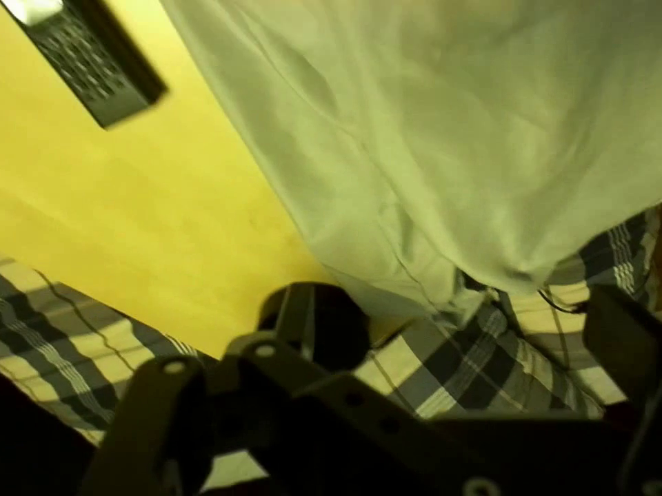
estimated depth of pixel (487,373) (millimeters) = 1031
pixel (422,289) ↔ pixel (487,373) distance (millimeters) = 630
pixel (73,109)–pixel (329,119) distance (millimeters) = 194
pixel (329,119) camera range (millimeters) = 373
